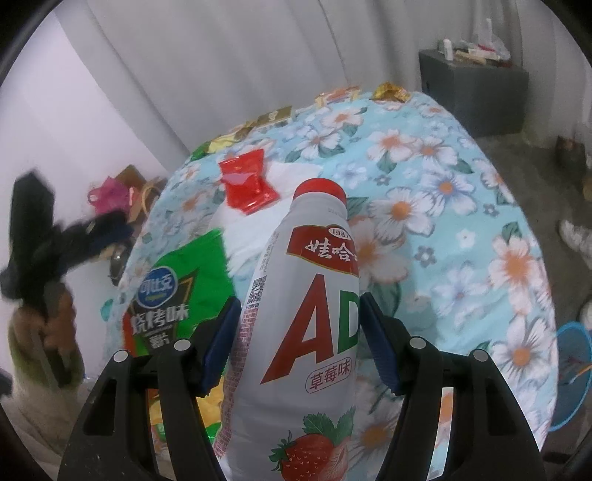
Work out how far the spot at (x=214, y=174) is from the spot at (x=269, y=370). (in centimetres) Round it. 35 centimeters
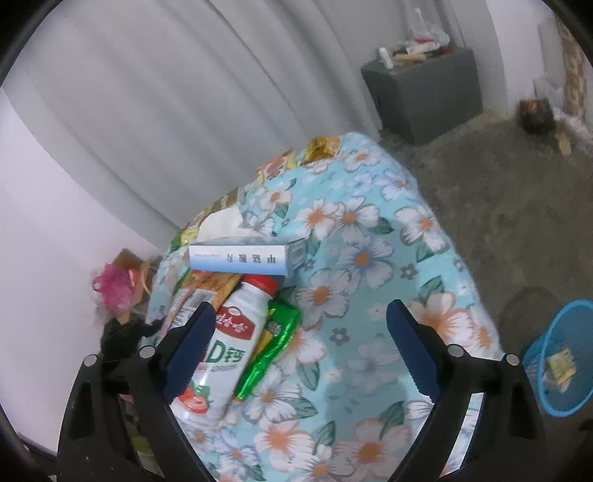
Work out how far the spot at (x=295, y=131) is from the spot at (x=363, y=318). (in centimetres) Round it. 100 centimeters
